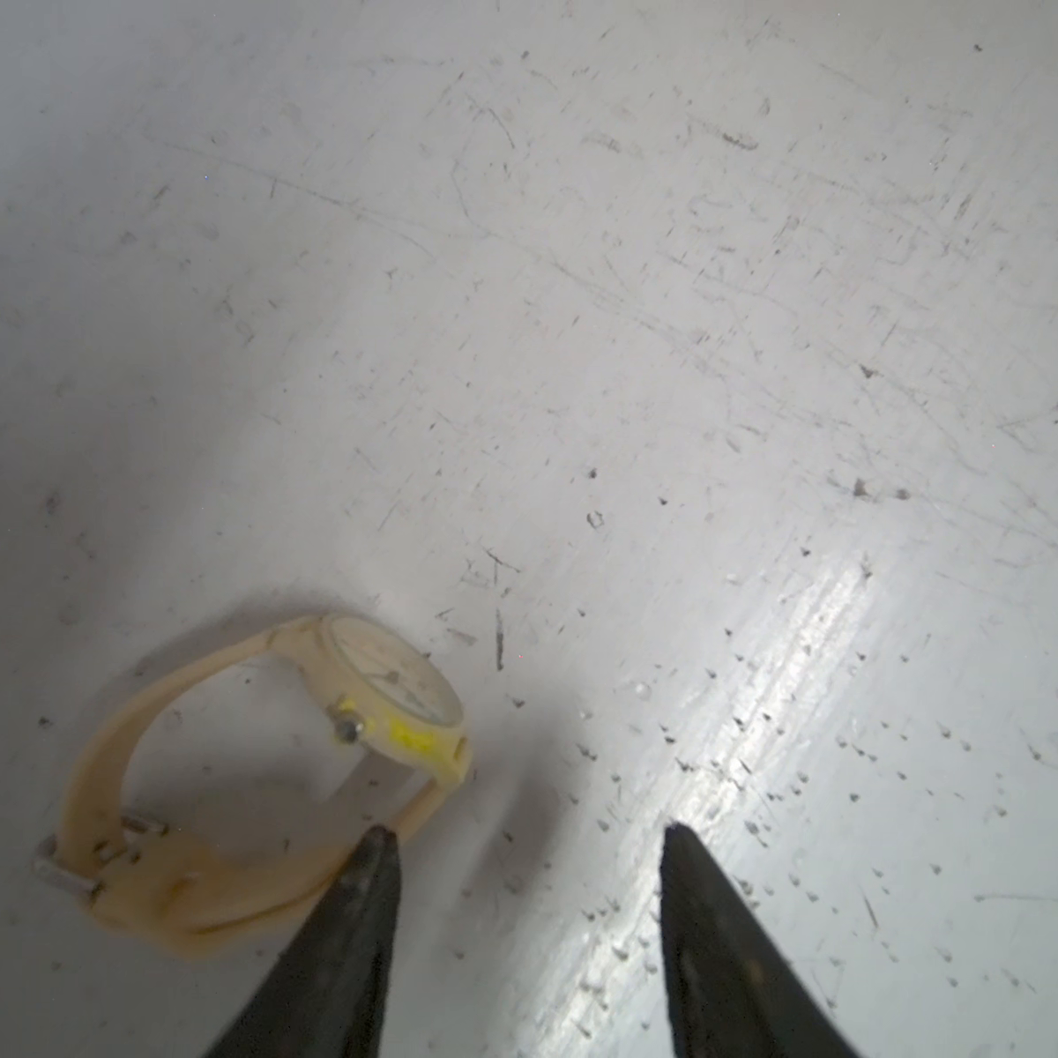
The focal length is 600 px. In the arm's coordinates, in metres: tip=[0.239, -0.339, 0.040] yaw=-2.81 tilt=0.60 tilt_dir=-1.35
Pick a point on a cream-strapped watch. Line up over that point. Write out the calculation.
Cream-strapped watch: pixel (156, 887)
Where the gripper would land: (516, 796)
Offset right in the image: about -0.064 m
Offset up in the image: about -0.008 m
Image right, in the arm's axes = (cos(yaw), sin(yaw)) = (cos(-2.81), sin(-2.81)) = (-0.946, -0.326)
Image up, in the arm's axes = (-sin(yaw), cos(yaw)) = (0.326, -0.946)
Move = offset right * image right + offset up * image up = -0.064 * (-0.946, -0.326) + (-0.008) * (0.326, -0.946) = (0.058, 0.028) m
Goal = tip + move = (0.239, -0.339) + (0.058, 0.028) = (0.297, -0.311) m
Distance to move = sqrt(0.058^2 + 0.028^2) = 0.064 m
Lined up before moving (within 0.02 m)? 0.064 >= 0.02, so no
